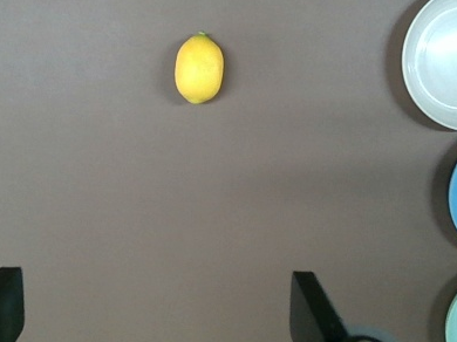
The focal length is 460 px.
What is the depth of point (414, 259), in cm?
64.6
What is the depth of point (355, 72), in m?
0.620
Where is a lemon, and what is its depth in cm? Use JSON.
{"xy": [199, 68], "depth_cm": 56.9}
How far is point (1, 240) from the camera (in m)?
0.655
